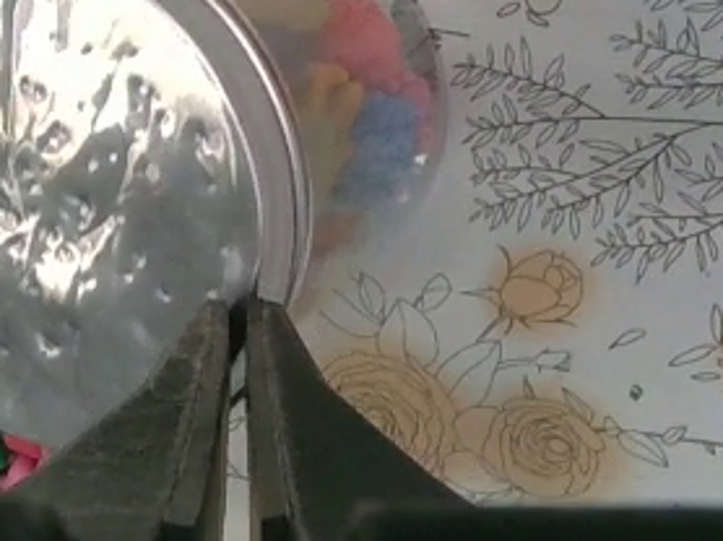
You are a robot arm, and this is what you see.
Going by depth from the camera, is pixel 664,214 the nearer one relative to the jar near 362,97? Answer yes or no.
No
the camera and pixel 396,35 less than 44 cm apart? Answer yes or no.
Yes
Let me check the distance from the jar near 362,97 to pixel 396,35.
It's about 29 mm.
